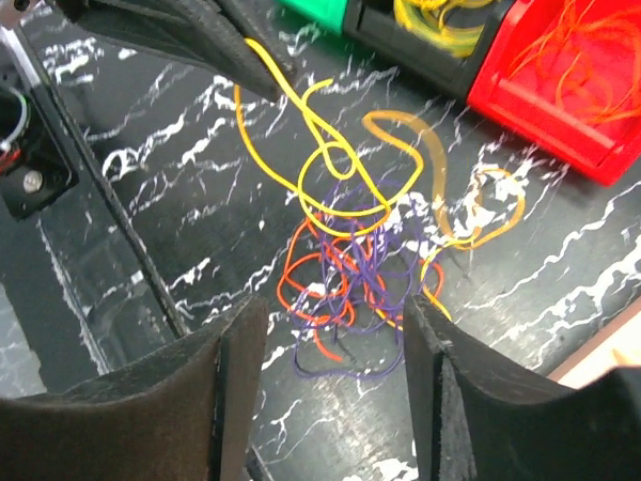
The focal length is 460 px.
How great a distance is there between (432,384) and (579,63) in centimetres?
36.2

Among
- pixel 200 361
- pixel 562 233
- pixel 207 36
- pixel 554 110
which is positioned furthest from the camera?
pixel 562 233

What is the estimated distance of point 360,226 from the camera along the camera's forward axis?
369mm

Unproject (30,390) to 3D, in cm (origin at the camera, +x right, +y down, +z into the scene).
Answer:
(-24.4, 12.7, 40.5)

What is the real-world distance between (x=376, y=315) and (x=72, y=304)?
26.6 centimetres

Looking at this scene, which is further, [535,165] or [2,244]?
[2,244]

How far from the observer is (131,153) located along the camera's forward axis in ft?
1.44

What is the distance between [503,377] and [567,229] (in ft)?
0.98

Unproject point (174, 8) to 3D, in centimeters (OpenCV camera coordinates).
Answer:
(-4.4, -7.1, 14.6)

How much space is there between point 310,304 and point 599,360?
0.670ft

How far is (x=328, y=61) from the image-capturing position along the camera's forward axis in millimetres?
413

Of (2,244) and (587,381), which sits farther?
(2,244)

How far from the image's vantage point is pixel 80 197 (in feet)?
1.46

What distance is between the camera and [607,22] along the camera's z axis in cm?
35.0

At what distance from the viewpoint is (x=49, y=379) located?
403mm

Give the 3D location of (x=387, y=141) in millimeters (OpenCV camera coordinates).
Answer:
(56, -81, 381)

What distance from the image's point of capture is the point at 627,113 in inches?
12.13

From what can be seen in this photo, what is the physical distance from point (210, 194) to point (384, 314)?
0.18 m

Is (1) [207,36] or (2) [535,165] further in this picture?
(2) [535,165]

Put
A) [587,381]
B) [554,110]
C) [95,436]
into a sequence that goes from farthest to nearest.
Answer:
[554,110]
[587,381]
[95,436]

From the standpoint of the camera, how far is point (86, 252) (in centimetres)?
42.8

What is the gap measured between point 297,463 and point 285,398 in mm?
47

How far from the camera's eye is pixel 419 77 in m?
0.36
